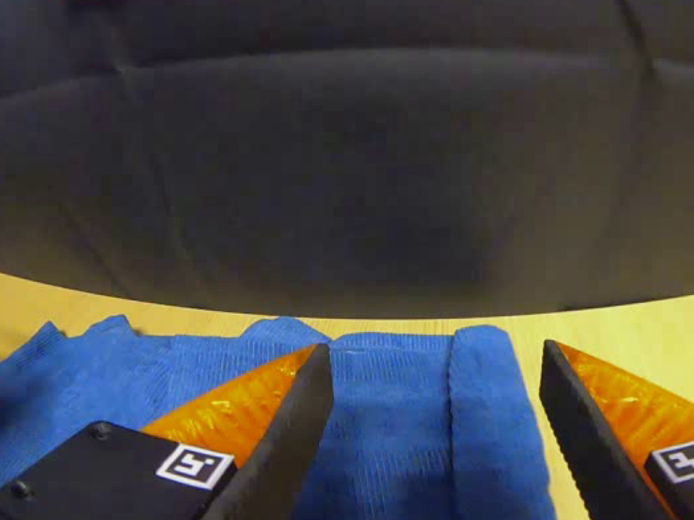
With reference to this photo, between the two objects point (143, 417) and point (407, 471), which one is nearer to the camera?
point (407, 471)

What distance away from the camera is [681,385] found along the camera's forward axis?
220 millimetres

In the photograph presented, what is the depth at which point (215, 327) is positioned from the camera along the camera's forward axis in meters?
0.382

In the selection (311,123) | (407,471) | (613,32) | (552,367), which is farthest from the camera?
(311,123)

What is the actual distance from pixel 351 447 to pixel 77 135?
32.8 centimetres

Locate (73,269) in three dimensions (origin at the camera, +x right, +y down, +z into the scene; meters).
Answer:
(-0.323, 0.027, 0.422)

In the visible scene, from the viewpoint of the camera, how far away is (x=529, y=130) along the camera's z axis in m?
0.214

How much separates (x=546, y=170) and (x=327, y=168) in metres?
0.137

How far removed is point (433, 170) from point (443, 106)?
4.7cm

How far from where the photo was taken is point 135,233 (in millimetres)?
350

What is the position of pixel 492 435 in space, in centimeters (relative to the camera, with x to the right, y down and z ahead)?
(7.4, 11.5, 20.9)

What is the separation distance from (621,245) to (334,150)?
218 mm

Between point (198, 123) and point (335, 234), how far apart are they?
0.130m

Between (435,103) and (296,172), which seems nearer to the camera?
(435,103)

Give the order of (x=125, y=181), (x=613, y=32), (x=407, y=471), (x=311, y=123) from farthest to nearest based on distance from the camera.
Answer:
(x=125, y=181), (x=311, y=123), (x=407, y=471), (x=613, y=32)

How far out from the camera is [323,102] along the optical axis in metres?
0.229

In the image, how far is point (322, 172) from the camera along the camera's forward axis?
26.5 centimetres

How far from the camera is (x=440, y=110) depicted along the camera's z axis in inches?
8.58

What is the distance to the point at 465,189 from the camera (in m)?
0.253

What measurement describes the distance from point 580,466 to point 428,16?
0.749 ft

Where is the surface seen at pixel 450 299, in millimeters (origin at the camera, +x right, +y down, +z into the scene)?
(81, 37, 328)

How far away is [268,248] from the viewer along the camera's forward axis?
0.325 meters

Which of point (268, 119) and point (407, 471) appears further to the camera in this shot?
point (268, 119)
